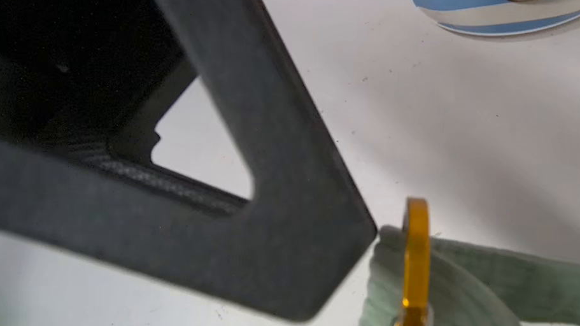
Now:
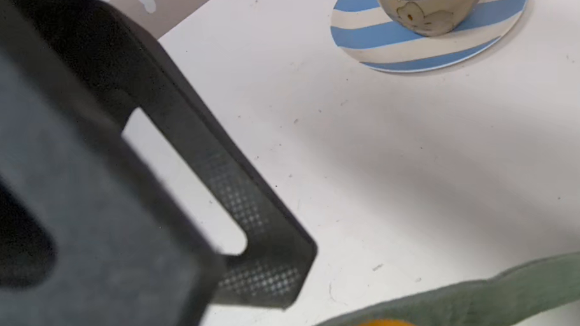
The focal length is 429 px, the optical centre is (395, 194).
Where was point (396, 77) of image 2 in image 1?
[476, 41]
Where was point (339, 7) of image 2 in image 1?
out of view
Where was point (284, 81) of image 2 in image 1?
[356, 39]
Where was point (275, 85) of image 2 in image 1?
[347, 43]
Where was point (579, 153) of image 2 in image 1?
out of view
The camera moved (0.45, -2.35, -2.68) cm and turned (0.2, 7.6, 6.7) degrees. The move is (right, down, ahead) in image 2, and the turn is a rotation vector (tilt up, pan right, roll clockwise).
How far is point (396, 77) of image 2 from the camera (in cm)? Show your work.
Match in image 1: (476, 41)
Lens distortion: small, but non-square pixels can throw off triangulation
Depth by eye ≈ 40.1 cm
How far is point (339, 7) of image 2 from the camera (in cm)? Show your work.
Match in image 1: out of view, so can't triangulate
Depth by eye ≈ 46.9 cm
